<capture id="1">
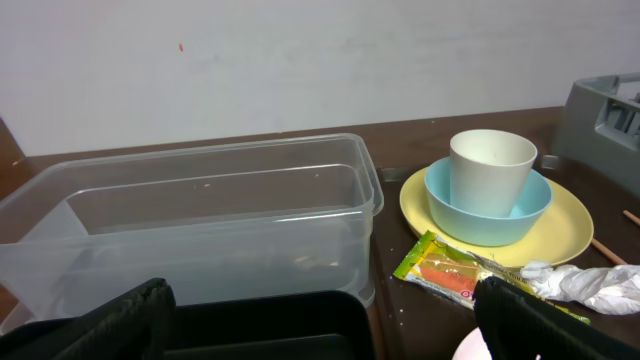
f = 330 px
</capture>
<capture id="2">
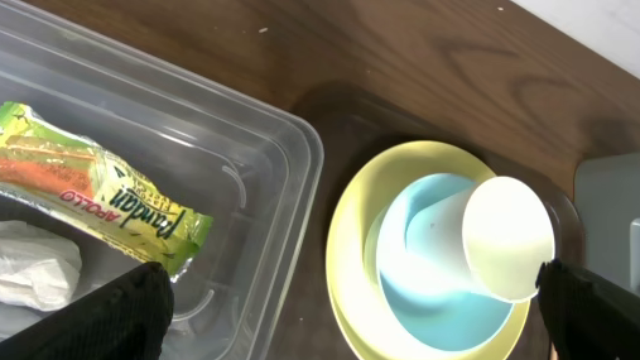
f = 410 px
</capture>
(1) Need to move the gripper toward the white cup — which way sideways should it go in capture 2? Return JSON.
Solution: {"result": "right"}
